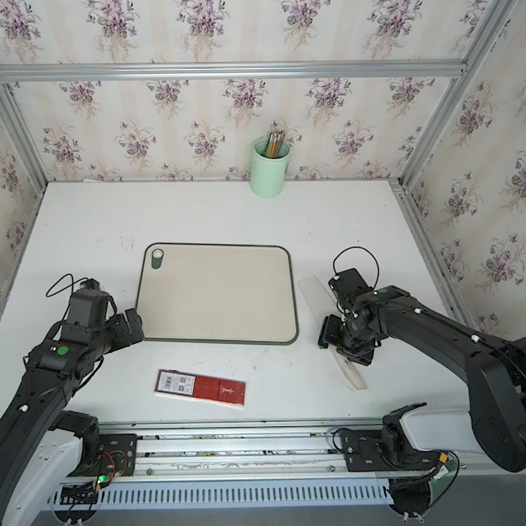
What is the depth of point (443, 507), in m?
0.690
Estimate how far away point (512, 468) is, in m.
0.431
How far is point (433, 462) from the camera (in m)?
0.735
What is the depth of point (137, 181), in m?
1.259
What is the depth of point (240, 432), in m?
0.788
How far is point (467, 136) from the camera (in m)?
1.014
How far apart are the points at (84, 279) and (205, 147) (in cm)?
58.8
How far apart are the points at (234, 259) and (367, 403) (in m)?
0.447
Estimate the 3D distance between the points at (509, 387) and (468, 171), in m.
0.740
